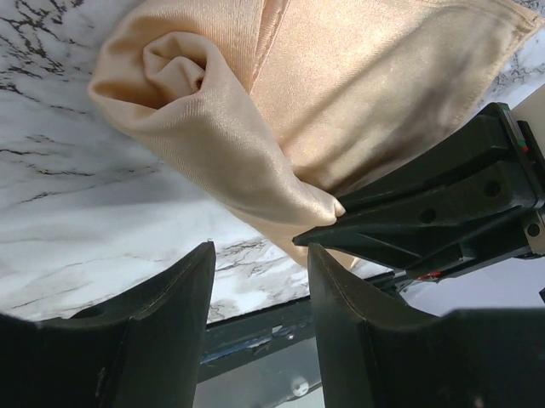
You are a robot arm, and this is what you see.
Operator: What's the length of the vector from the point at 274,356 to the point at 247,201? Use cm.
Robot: About 39.9 cm, straight-line.
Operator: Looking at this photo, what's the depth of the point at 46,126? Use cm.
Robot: Its depth is about 10.5 cm.
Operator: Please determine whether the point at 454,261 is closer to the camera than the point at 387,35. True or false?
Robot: false
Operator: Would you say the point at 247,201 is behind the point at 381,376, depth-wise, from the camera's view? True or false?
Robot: true
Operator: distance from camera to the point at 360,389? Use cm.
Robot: Approximately 6.5 cm.
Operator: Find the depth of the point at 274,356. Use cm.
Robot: Looks like 47.4 cm.
